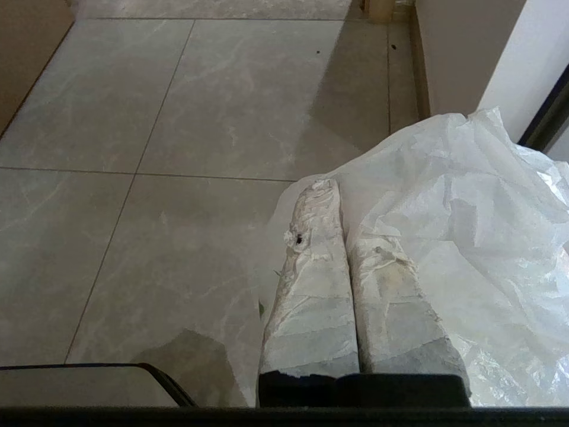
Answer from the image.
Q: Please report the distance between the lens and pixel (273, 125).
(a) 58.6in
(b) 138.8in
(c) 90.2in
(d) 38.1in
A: d
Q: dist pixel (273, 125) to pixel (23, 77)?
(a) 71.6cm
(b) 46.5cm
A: a
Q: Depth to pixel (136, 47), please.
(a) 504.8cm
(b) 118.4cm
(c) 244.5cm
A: b
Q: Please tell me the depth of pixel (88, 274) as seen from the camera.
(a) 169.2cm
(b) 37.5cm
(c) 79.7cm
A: c
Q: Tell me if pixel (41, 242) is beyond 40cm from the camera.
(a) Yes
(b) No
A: a
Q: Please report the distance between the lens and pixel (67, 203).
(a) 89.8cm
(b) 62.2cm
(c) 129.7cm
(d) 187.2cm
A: a
